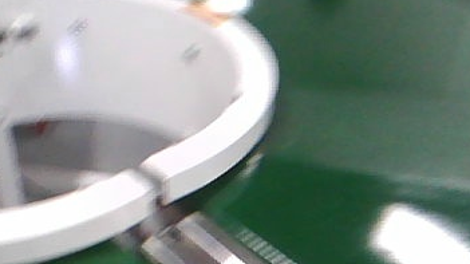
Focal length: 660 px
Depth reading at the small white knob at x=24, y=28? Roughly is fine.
40 in
